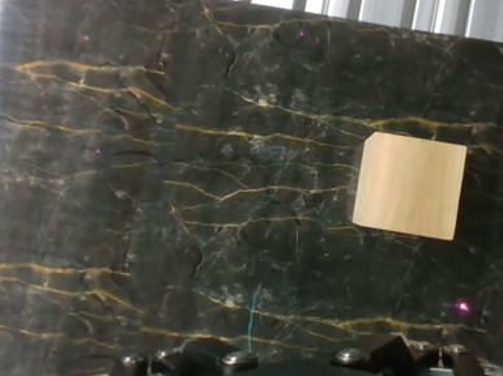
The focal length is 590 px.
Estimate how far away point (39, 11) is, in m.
0.429
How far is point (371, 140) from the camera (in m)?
0.396
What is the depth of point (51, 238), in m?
0.422
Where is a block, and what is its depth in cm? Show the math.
Pixel: (412, 166)
Opposite edges: (402, 231), (417, 138)
Apparent size = sqrt((417 - 402)^2 + (231 - 138)^2) = 94 px
Actual size: about 5.9 cm
Distance from the camera = focal length * actual size / apparent size = 590 * 5.9 / 94 = 37.0 cm
